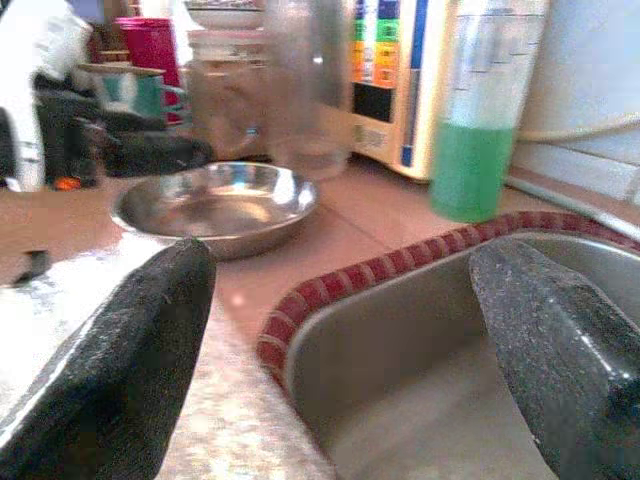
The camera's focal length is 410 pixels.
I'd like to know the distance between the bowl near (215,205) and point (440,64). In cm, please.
23.2
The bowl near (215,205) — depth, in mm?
374
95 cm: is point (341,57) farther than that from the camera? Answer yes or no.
no
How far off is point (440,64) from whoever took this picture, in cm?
33.3
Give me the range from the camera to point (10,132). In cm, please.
22.5
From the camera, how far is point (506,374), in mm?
84
